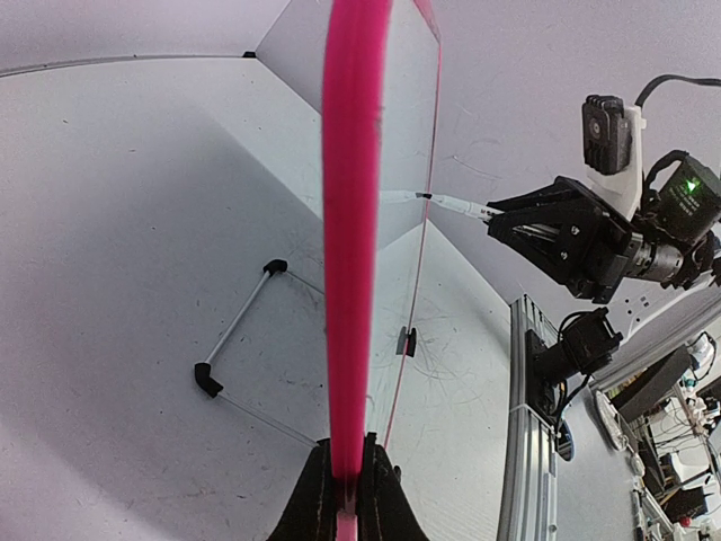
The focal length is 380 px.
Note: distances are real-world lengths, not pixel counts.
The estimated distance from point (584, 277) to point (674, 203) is 4.1 in.
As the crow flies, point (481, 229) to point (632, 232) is 18.8 in.
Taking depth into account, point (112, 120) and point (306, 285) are 10.7 in apart.
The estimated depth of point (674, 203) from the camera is 9.0 in.
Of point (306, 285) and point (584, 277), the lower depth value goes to point (584, 277).
